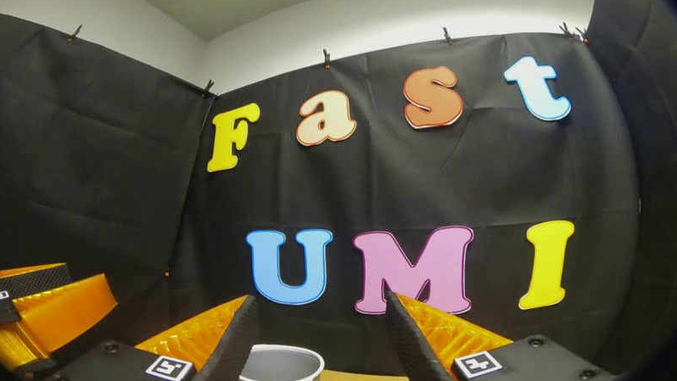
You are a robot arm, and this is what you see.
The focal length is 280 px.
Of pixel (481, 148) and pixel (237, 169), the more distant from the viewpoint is pixel (237, 169).
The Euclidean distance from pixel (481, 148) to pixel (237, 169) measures 91.0 centimeters.
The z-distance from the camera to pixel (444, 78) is 87.6 centimeters.
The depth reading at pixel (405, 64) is 94.4 centimeters.
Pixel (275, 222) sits 93.1 centimeters from the camera.
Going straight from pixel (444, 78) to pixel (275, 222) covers 86.0 centimeters.
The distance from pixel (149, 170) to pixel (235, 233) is 47.0 centimeters.
